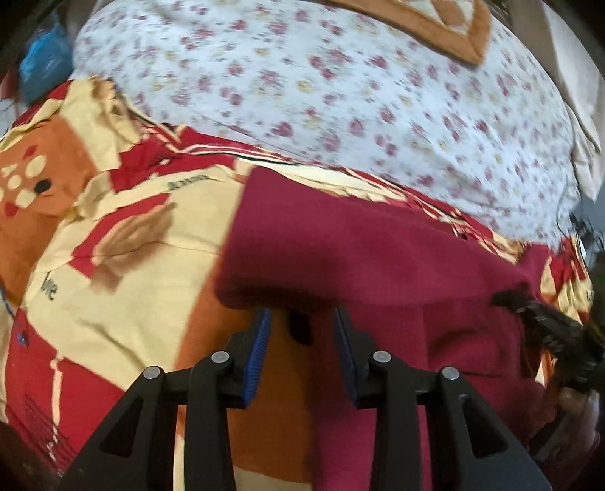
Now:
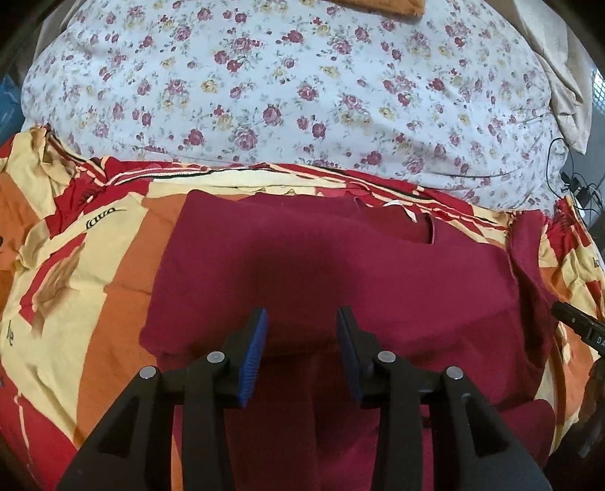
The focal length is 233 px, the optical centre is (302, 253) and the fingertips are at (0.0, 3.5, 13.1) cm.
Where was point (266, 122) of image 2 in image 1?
[350, 132]
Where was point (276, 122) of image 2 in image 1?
[358, 134]
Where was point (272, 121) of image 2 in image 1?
[355, 132]
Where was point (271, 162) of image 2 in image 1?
[347, 167]
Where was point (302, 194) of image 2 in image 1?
[374, 199]
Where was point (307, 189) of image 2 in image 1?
[377, 196]
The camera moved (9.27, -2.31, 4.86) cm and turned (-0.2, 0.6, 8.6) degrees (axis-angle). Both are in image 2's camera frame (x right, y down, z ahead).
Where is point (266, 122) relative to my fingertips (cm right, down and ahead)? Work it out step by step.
Match in image 1: (350, 132)
Lens distortion: too large to triangulate
Depth ≈ 28.1 cm
Right of the camera ≈ -4.9 cm
Down from the camera ≈ -18.0 cm
From the fingertips = (right, down, depth) − fingertips = (-4.9, -18.0, 28.1) − (0.0, 3.5, 13.1) = (-4.9, -21.5, 15.0) cm
Between the fingers? no
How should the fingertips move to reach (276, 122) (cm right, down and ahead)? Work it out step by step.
Match in image 1: (358, 134)
Lens distortion: too large to triangulate
Depth ≈ 28.2 cm
Right of the camera ≈ -3.6 cm
Down from the camera ≈ -18.0 cm
From the fingertips = (right, down, depth) − fingertips = (-3.6, -18.0, 28.2) − (0.0, 3.5, 13.1) = (-3.6, -21.5, 15.1) cm
Between the fingers? no
